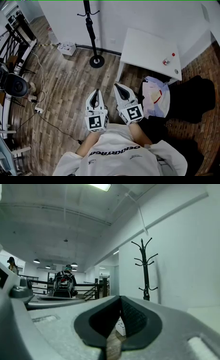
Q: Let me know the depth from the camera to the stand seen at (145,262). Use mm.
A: Roughly 881 mm
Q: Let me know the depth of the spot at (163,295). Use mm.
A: Roughly 905 mm
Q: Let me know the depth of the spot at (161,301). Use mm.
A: Roughly 924 mm
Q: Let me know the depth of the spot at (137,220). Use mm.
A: Roughly 1362 mm
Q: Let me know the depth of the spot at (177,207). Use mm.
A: Roughly 524 mm
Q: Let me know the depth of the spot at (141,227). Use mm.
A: Roughly 1260 mm
